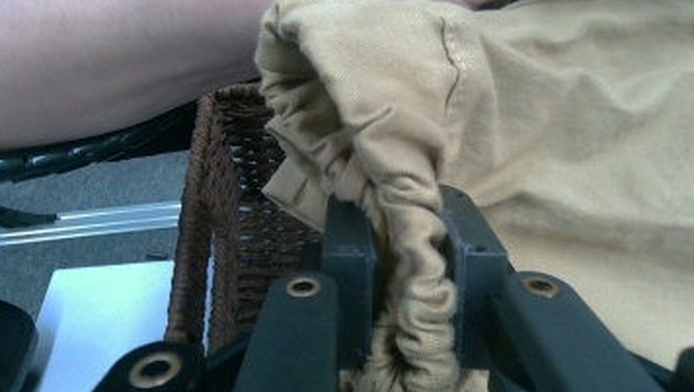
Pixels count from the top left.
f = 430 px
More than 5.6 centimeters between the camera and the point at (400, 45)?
yep
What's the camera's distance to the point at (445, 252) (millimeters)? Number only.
80
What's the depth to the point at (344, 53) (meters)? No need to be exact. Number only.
0.08
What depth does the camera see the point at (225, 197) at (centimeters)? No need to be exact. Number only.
29
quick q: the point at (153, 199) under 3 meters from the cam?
yep
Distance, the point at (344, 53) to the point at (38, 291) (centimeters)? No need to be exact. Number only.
123
